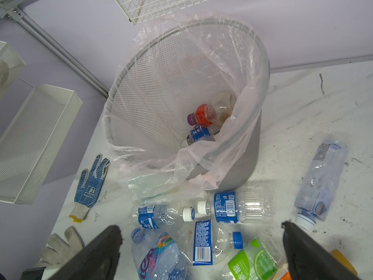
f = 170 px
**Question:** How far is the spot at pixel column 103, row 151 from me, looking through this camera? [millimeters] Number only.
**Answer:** 679

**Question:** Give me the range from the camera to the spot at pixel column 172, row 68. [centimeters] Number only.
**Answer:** 36.9

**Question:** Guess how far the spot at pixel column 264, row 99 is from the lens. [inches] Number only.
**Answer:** 7.4

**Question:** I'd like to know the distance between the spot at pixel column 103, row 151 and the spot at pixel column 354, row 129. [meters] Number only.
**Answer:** 0.776

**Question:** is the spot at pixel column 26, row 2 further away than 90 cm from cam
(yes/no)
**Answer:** No.

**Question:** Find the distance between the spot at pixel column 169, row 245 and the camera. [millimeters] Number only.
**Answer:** 353

